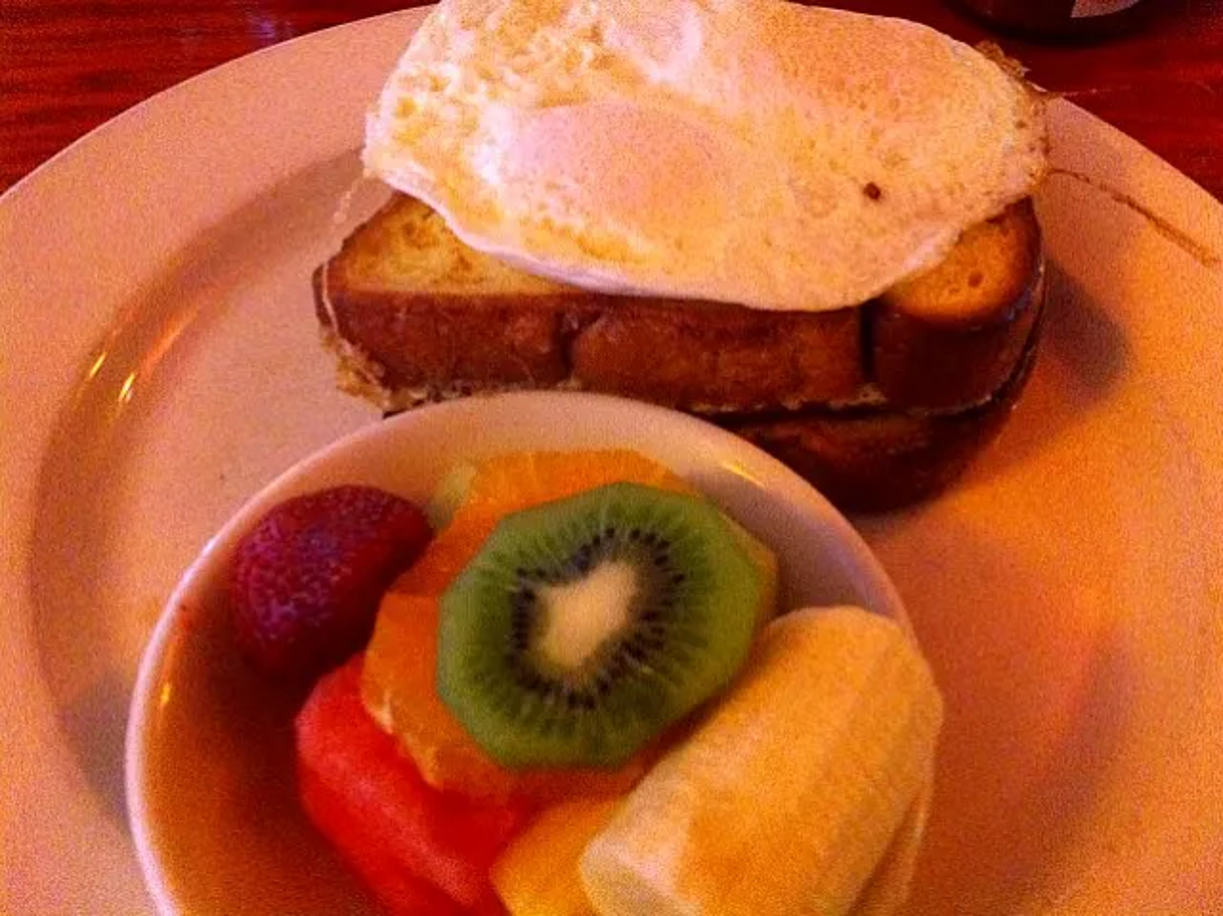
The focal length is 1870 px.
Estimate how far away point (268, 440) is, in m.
0.32
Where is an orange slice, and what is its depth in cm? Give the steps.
Position in the image: (522, 492)
Edge pixels: (392, 588), (637, 454)
Span in pixels = sqrt((637 - 392)^2 + (588 - 454)^2) = 279 px
Actual span ≈ 4.0 cm
Distance = focal length * actual span / span in pixels = 1870 * 4.0 / 279 = 26.8 cm
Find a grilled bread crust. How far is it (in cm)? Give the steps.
Position in the image: (709, 356)
Edge pixels: (320, 310), (1025, 379)
Span in pixels = sqrt((1025 - 320)^2 + (379 - 310)^2) = 708 px
Actual span ≈ 11.3 cm
Distance = focal length * actual span / span in pixels = 1870 * 11.3 / 708 = 29.8 cm
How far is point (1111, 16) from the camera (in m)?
0.38
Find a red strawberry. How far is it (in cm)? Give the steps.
Position in the image: (320, 576)
Edge pixels: (247, 654), (396, 496)
Span in pixels = sqrt((396 - 247)^2 + (654 - 496)^2) = 217 px
Actual span ≈ 3.0 cm
Distance = focal length * actual span / span in pixels = 1870 * 3.0 / 217 = 25.9 cm
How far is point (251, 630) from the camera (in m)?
0.26
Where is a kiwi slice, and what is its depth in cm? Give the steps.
Position in the image: (599, 622)
Edge pixels: (446, 702), (759, 545)
Span in pixels = sqrt((759 - 446)^2 + (702 - 545)^2) = 350 px
Actual span ≈ 4.6 cm
Distance = focal length * actual span / span in pixels = 1870 * 4.6 / 350 = 24.6 cm
